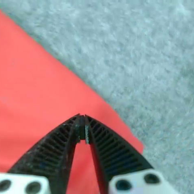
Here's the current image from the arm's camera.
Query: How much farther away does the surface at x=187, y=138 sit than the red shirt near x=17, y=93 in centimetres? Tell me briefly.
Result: By about 3.9 centimetres.
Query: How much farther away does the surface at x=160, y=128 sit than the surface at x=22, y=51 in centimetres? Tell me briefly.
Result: By about 3.7 centimetres.
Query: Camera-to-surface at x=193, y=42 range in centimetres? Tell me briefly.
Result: It's roughly 17.1 centimetres from the lens.
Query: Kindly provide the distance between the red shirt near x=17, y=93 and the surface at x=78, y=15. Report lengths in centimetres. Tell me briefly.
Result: 8.0 centimetres
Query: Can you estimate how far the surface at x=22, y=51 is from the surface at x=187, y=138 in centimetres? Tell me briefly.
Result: It comes to 17.3 centimetres.
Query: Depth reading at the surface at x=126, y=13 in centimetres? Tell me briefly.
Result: Estimated at 15.7 centimetres.
